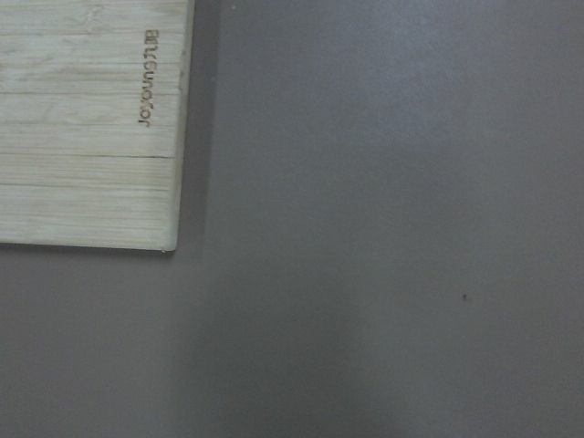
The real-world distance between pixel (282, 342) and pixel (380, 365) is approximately 6.8 cm.
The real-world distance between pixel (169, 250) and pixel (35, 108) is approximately 14.5 cm.
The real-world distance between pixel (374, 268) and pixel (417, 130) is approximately 10.0 cm.
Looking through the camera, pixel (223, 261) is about 30.0 cm away.
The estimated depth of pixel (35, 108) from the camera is 30.7 cm.
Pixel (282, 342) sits 29.1 cm from the camera.
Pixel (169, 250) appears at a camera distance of 29.5 cm.
